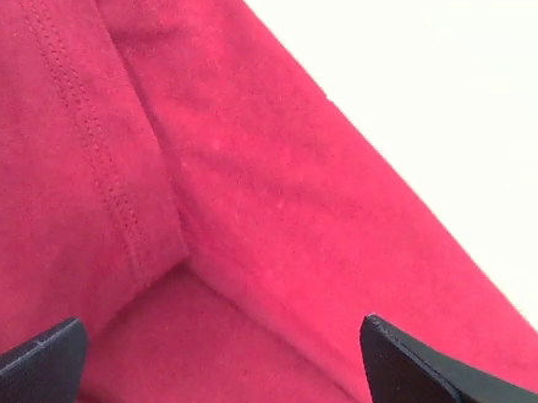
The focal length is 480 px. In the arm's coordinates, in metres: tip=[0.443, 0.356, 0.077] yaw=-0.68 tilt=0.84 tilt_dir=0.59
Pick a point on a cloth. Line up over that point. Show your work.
Cloth: pixel (95, 145)
Where the gripper would land: (183, 302)
Gap right in the image ≈ -0.034 m
Gap up in the image ≈ 0.063 m
Image right, in the arm's axes = (cos(yaw), sin(yaw)) = (cos(-0.68), sin(-0.68)) = (0.778, -0.629)
Image up, in the arm's axes = (-sin(yaw), cos(yaw)) = (0.629, 0.778)
Move = gap right · image right + gap up · image up = -0.034 · (0.778, -0.629) + 0.063 · (0.629, 0.778) = (0.013, 0.070) m
New position = tip + move = (0.443, 0.356) + (0.013, 0.070) = (0.456, 0.426) m
Length of the move = √(0.013² + 0.070²) = 0.071 m
Already lined up (within 0.02 m)? 0.071 ≥ 0.02, so no
